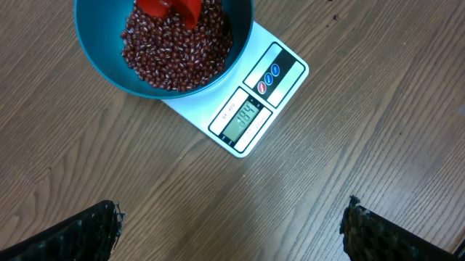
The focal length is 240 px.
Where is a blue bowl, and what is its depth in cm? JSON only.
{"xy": [100, 14], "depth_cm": 24.5}
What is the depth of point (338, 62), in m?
0.32
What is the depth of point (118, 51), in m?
0.27
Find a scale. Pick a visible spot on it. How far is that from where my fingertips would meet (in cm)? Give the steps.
Where the fingertips would meet: pixel (231, 214), depth ≈ 9.5 cm
Scale: pixel (233, 111), depth ≈ 29.9 cm
Ahead = object depth - fingertip depth = 29.9 - 9.5 = 20.4 cm
Right of the fingertips ≈ 0.1 cm
Down from the fingertips ≈ -5.9 cm
Straight-line distance = sqrt(ahead^2 + right^2 + down^2) = sqrt(20.4^2 + 0.1^2 + (-5.9)^2) = 21.2 cm
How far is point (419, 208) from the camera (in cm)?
31.6
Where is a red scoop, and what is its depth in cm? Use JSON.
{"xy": [155, 10], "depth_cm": 25.9}
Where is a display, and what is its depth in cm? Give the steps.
Position in the image: (240, 123)
Edge pixels: (228, 138), (253, 105)
Span in the image = sqrt((253 - 228)^2 + (138 - 105)^2) = 41 px
True span ≈ 5.3 cm
Distance = focal length * true span / span in the image = 240 * 5.3 / 41 = 31.0 cm
